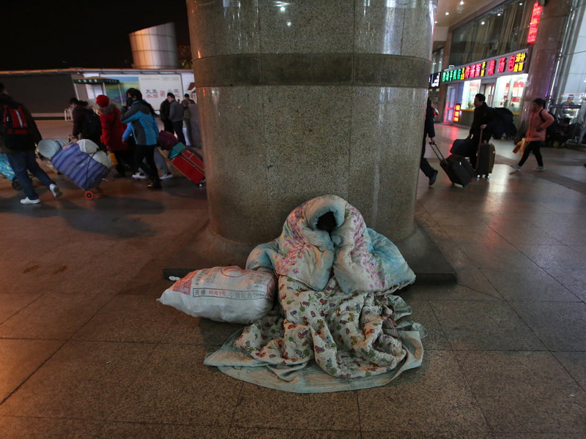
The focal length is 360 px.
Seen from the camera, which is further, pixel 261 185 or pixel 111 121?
pixel 111 121

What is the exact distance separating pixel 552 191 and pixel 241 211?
647 centimetres

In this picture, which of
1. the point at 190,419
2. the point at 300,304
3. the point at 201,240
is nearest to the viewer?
the point at 190,419

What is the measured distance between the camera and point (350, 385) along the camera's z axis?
225 centimetres

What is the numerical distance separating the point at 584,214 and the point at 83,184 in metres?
8.28

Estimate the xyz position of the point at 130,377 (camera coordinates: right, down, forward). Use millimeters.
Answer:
(-1055, 1024, 2361)

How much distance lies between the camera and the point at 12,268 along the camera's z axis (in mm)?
4002

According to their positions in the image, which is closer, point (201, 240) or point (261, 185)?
point (261, 185)

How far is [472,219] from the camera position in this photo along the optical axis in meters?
5.30

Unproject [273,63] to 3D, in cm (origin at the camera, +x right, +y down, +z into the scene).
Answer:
(-16, -134, 308)

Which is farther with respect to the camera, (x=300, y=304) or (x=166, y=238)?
(x=166, y=238)

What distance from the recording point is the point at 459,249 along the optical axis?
4.22 metres

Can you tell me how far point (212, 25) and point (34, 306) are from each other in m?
2.94

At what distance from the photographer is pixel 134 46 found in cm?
3135

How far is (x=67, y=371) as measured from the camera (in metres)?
2.43

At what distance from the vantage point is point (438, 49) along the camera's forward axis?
96.7ft

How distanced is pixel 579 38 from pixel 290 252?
52.3 ft

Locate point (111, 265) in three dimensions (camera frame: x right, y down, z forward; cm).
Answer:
(-200, 51, 403)

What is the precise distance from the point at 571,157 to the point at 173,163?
11590 millimetres

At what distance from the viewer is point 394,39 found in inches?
123

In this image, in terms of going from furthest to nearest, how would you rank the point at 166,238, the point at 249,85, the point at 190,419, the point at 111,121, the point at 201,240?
the point at 111,121, the point at 166,238, the point at 201,240, the point at 249,85, the point at 190,419

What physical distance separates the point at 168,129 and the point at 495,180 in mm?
10115

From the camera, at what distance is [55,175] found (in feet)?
28.9
